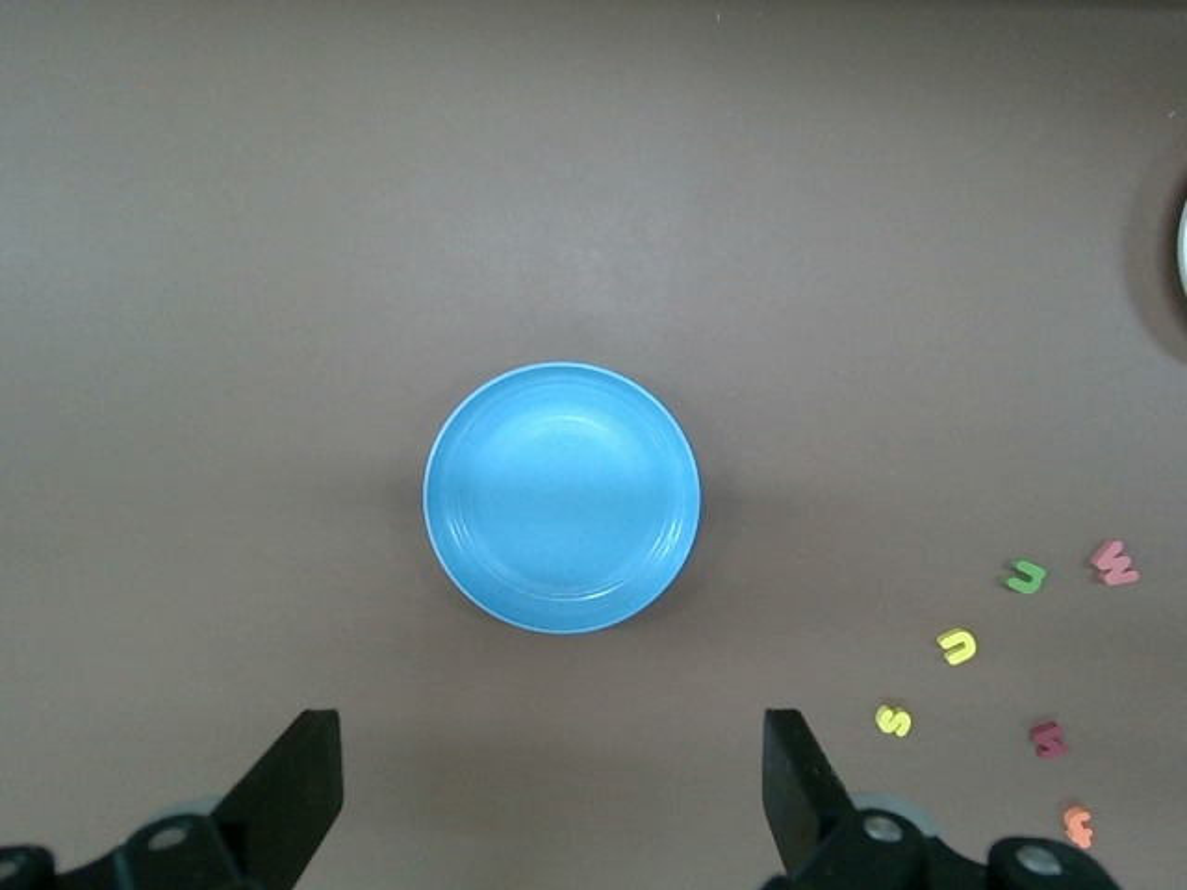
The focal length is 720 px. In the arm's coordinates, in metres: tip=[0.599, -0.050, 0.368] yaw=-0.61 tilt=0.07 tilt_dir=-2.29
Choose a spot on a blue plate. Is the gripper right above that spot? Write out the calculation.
Blue plate: pixel (562, 486)
Spot straight below the gripper: (589, 458)
Error right in the picture ~ -0.020 m
Error up in the picture ~ -0.021 m
Picture right, in the arm's axes = (cos(yaw), sin(yaw)) = (cos(-0.61), sin(-0.61)) = (0.820, -0.573)
Picture up, in the arm's axes = (-sin(yaw), cos(yaw)) = (0.573, 0.820)
Move = error right * picture right + error up * picture up = -0.020 * (0.820, -0.573) + (-0.021) * (0.573, 0.820) = (-0.028, -0.006) m
Target = tip + move = (0.599, -0.050) + (-0.028, -0.006) = (0.571, -0.056) m
Length of the move = sqrt((-0.028)**2 + (-0.006)**2) = 0.029 m
Lined up (within 0.02 m)? 0.029 >= 0.02, so no
